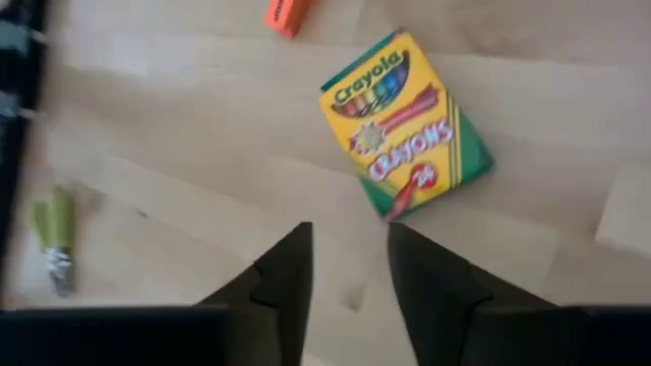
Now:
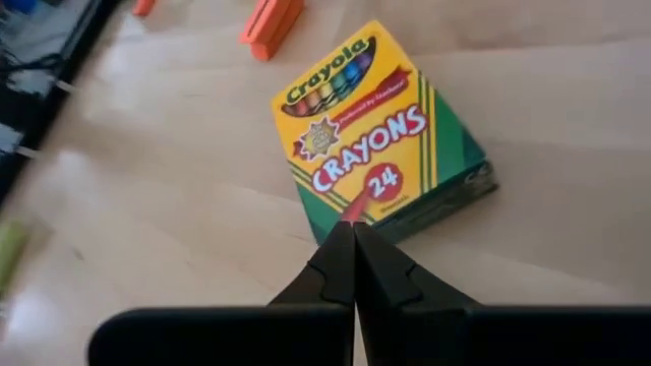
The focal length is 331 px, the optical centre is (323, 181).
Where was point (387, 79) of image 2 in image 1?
[421, 94]
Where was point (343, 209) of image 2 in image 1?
[395, 194]
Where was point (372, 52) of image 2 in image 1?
[407, 66]
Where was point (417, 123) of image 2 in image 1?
[446, 133]
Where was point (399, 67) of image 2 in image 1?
[430, 84]
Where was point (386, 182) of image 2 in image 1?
[426, 176]
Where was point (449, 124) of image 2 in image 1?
[469, 136]
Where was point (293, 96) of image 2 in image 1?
[340, 97]
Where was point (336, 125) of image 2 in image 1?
[382, 128]
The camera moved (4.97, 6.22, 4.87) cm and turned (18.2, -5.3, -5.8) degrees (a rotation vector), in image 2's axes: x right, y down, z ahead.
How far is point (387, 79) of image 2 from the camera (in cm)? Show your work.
Same point in image 1: (421, 94)
Lens distortion: small
Corrected for the turn = (421, 94) rotated by (-18.2, 5.3, 5.8) degrees = (455, 212)
Disparity in y = 212 - 79 = 133 px
Pixels from centre = 212 - 181 = 31 px
Depth = (focal length * move down - pixels from centre * move ahead) / disparity = (331 * 6.22 - 31 * 4.87) / 133 = (2058.82 - 150.97) / 133 = 1907.85 / 133 = 14.3 cm
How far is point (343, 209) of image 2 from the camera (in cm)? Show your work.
Same point in image 1: (395, 194)
Lens distortion: small
Corrected for the turn = (395, 194) rotated by (-18.2, 5.3, 5.8) degrees = (427, 316)
Disparity in y = 316 - 209 = 107 px
Pixels from centre = 316 - 181 = 135 px
Depth = (focal length * move down - pixels from centre * move ahead) / disparity = (331 * 6.22 - 135 * 4.87) / 107 = (2058.82 - 657.45) / 107 = 1401.37 / 107 = 13.1 cm
